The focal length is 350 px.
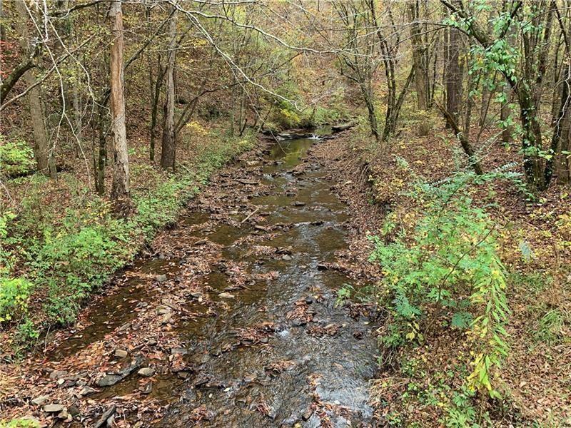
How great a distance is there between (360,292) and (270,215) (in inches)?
224

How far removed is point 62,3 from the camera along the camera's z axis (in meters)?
7.15

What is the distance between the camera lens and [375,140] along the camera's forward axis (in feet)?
55.4

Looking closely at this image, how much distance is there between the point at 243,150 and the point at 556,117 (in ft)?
52.4

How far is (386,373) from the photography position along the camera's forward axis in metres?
5.05

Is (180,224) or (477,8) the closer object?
(477,8)

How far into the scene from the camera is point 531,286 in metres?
5.34

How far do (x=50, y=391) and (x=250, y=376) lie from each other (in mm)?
2709

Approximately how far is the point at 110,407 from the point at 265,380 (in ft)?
6.84

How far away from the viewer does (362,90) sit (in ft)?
53.1

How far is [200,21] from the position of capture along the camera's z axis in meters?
14.5

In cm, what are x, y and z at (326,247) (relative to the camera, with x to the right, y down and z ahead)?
(112, 92, 949)

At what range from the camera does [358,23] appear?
15766mm

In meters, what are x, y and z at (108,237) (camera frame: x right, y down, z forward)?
(-4.04, 0.54, 7.95)

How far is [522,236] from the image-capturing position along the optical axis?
627cm

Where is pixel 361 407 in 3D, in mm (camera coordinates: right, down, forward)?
(1002, 2555, 4605)

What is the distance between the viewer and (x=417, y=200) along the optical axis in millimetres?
9016

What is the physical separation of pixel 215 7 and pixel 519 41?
35.3ft

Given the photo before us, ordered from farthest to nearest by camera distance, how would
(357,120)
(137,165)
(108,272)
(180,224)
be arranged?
(357,120) → (137,165) → (180,224) → (108,272)

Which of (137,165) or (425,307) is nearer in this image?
(425,307)

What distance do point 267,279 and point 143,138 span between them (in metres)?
12.2

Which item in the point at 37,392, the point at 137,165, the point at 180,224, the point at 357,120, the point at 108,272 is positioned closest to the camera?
the point at 37,392
